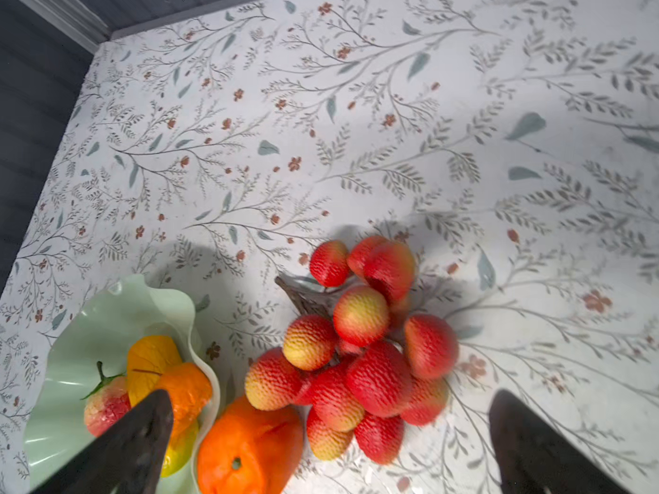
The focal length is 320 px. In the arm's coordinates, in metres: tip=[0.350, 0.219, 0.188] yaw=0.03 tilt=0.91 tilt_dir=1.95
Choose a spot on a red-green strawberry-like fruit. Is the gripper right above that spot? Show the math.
Red-green strawberry-like fruit: at (378, 376)
Spot straight below the gripper: (403, 382)
Offset right in the image ≈ -0.014 m
Offset up in the image ≈ 0.003 m
Image right, in the arm's axes = (cos(yaw), sin(yaw)) = (cos(0.03), sin(0.03)) = (1.000, 0.030)
Image up, in the arm's axes = (-sin(yaw), cos(yaw)) = (-0.030, 1.000)
Move = offset right * image right + offset up * image up = -0.014 * (1.000, 0.030) + 0.003 * (-0.030, 1.000) = (-0.014, 0.003) m
Target = tip + move = (0.350, 0.219) + (-0.014, 0.003) = (0.336, 0.222) m
Distance to move = sqrt((-0.014)^2 + 0.003^2) = 0.014 m
Lined up (within 0.02 m)? 0.014 < 0.02, so yes
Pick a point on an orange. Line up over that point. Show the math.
Orange: at (154, 354)
Spot straight below the gripper: (403, 382)
Offset right in the image ≈ -0.246 m
Offset up in the image ≈ 0.015 m
Image right, in the arm's axes = (cos(yaw), sin(yaw)) = (cos(0.03), sin(0.03)) = (1.000, 0.030)
Image up, in the arm's axes = (-sin(yaw), cos(yaw)) = (-0.030, 1.000)
Move = offset right * image right + offset up * image up = -0.246 * (1.000, 0.030) + 0.015 * (-0.030, 1.000) = (-0.246, 0.008) m
Target = tip + move = (0.350, 0.219) + (-0.246, 0.008) = (0.104, 0.227) m
Distance to move = sqrt((-0.246)^2 + 0.008^2) = 0.246 m
Lined up already (within 0.02 m)? 0.246 >= 0.02, so no
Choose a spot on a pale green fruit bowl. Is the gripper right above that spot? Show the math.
Pale green fruit bowl: at (131, 311)
Spot straight below the gripper: (403, 382)
Offset right in the image ≈ -0.281 m
Offset up in the image ≈ 0.055 m
Image right, in the arm's axes = (cos(yaw), sin(yaw)) = (cos(0.03), sin(0.03)) = (1.000, 0.030)
Image up, in the arm's axes = (-sin(yaw), cos(yaw)) = (-0.030, 1.000)
Move = offset right * image right + offset up * image up = -0.281 * (1.000, 0.030) + 0.055 * (-0.030, 1.000) = (-0.283, 0.047) m
Target = tip + move = (0.350, 0.219) + (-0.283, 0.047) = (0.067, 0.266) m
Distance to move = sqrt((-0.283)^2 + 0.047^2) = 0.287 m
Lined up (within 0.02 m)? 0.287 >= 0.02, so no
